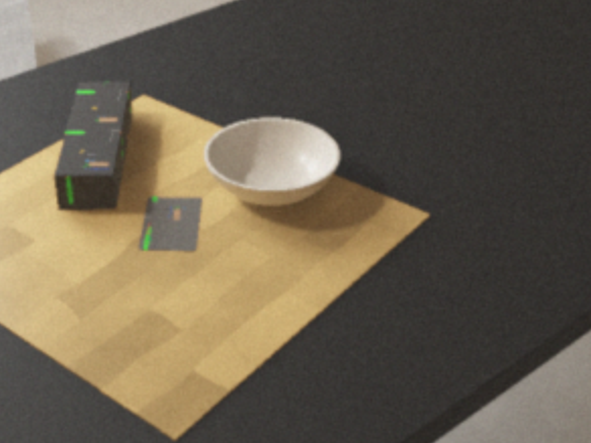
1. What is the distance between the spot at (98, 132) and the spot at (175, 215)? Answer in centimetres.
12.7 cm
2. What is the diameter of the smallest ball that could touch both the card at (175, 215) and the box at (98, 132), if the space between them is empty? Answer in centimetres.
2.9 cm
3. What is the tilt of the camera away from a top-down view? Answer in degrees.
54°
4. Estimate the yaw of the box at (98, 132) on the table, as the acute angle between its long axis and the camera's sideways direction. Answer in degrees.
87°
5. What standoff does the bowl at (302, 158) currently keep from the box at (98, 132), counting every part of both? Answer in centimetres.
8.6 cm
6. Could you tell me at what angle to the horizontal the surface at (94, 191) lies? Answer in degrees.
90°
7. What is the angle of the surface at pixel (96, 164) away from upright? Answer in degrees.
89°
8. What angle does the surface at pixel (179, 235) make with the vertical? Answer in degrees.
90°
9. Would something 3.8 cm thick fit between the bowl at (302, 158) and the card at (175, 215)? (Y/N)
N
